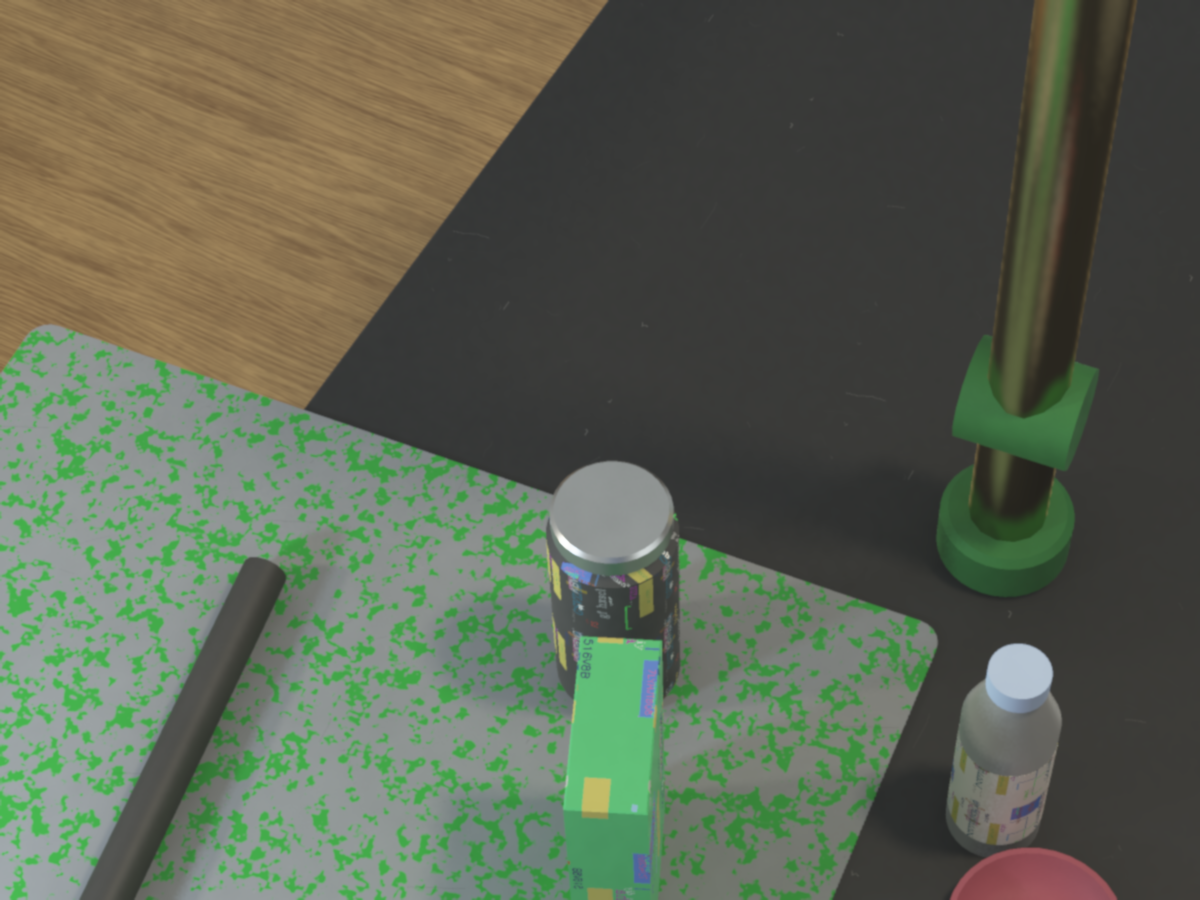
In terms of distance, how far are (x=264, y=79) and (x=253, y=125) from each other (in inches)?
2.49

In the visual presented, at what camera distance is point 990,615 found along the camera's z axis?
147.0 cm

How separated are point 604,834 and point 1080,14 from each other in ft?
1.383

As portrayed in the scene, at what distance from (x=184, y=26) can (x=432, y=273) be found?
4.340 ft

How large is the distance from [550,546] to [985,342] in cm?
24.4

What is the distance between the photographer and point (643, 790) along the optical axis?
122.8 centimetres

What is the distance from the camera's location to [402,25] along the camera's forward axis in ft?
9.328

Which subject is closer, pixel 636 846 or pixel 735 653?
pixel 636 846

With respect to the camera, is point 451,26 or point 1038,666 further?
point 451,26

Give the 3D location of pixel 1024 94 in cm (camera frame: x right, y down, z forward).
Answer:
(18.3, -15.3, 117.9)

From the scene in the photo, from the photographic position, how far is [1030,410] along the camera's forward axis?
1356 mm

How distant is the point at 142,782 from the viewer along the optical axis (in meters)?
1.396

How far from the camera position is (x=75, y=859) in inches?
55.07

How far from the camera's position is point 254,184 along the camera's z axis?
2.723 meters

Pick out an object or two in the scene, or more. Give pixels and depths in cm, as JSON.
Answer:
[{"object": "bottle", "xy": [1004, 754], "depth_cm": 130.2}]

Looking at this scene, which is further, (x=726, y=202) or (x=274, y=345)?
(x=274, y=345)

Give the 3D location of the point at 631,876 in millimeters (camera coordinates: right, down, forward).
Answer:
(15, 199, 1273)

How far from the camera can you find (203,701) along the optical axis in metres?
1.422
